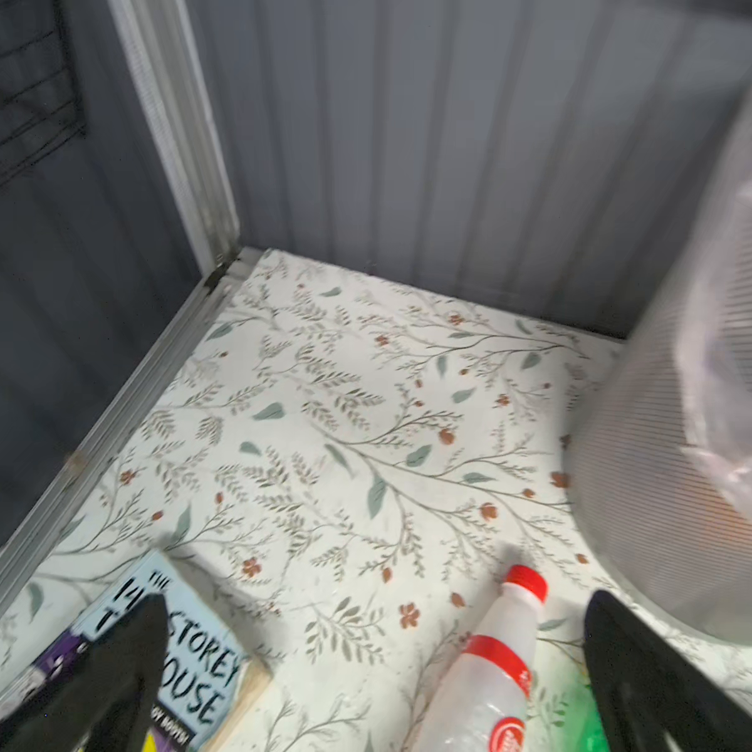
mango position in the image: not in this picture
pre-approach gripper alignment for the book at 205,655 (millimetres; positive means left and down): (+108, +189)
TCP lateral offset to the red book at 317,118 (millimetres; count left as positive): no red book in view
